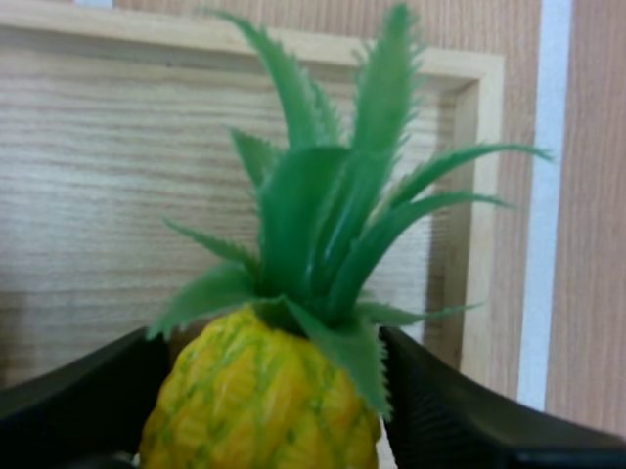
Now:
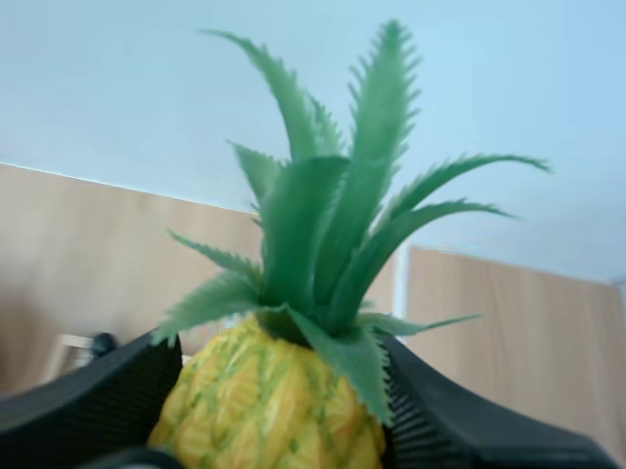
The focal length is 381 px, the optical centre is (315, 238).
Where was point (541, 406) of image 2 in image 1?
out of view
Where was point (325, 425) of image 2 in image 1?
moved
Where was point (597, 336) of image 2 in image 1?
out of view
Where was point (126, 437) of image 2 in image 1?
on the gripper
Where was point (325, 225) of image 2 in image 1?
moved
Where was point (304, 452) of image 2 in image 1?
moved
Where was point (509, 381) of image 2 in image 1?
out of view
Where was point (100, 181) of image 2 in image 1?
out of view
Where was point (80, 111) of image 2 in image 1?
out of view
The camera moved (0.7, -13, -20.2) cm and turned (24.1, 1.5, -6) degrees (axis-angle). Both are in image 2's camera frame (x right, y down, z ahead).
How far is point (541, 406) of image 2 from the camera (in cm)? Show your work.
Match in image 1: out of view, so can't triangulate
Depth by eye: about 37.2 cm
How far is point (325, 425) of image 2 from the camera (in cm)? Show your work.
Match in image 1: it moved, so can't triangulate
Depth by eye: about 8.0 cm
